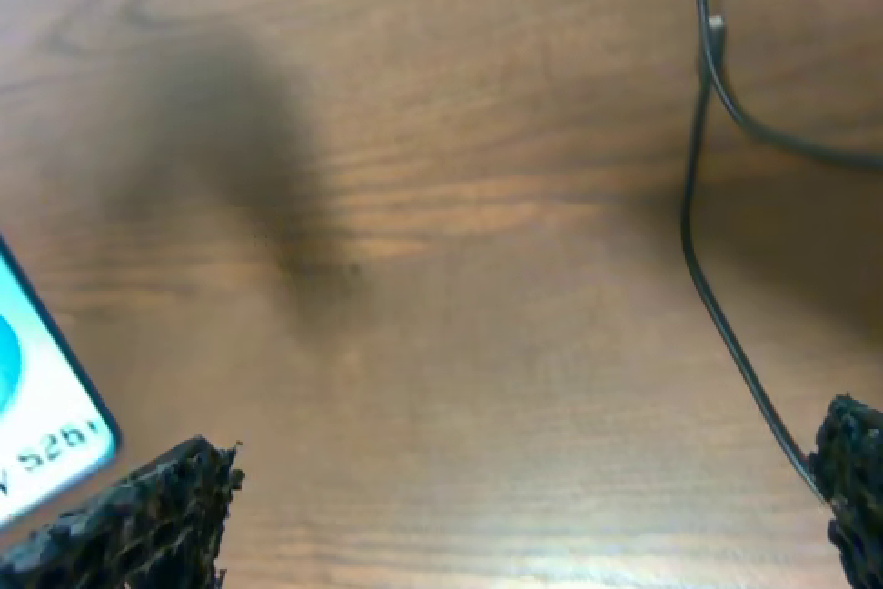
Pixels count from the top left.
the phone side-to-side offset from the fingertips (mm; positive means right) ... -166
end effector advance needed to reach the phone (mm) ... 86
